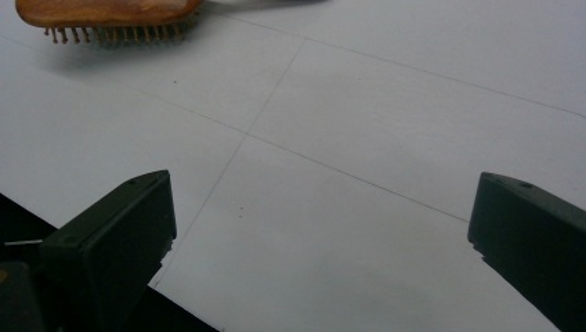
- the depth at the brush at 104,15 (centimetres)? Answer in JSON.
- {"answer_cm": 21.1}
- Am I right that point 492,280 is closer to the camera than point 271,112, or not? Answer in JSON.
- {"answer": true}
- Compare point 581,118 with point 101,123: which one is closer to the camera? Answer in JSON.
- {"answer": "point 581,118"}
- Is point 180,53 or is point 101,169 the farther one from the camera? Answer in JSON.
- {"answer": "point 180,53"}
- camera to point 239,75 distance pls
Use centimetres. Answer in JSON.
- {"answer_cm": 22.6}
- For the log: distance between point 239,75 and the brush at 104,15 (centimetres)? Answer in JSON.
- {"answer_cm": 10.2}
